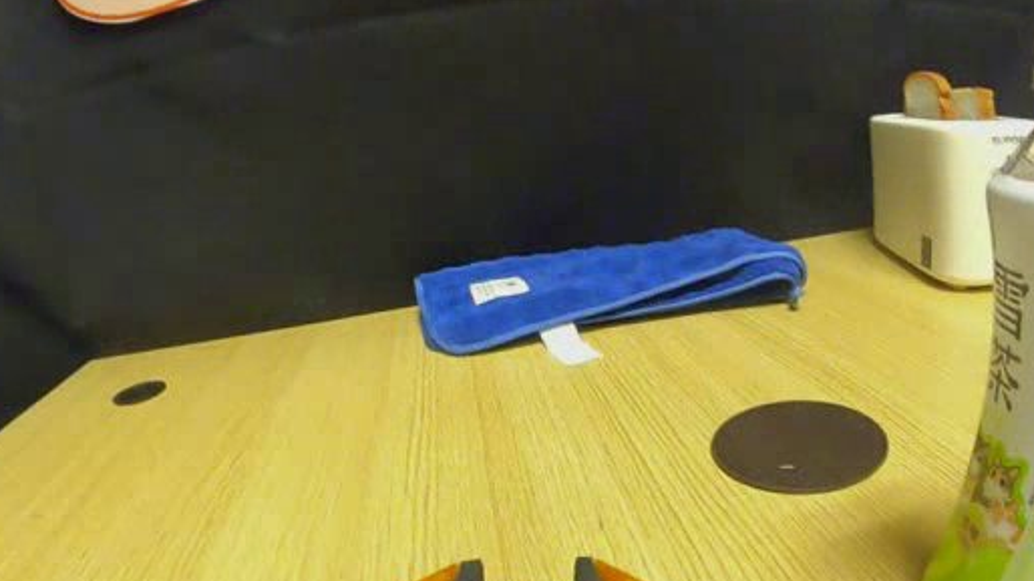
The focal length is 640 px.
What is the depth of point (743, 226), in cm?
62.2
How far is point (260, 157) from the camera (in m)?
0.519
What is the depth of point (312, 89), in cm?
50.0
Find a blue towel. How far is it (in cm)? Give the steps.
Pixel: (737, 266)
Endpoints: (421, 316), (798, 256)
Apparent size = √((798 − 421)² + (316 − 256)²) = 382 px
Real size ≈ 31.2 cm
Depth = focal length × real size / apparent size = 640 × 31.2 / 382 = 52.3 cm
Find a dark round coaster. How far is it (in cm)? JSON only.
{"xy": [801, 447], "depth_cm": 29.0}
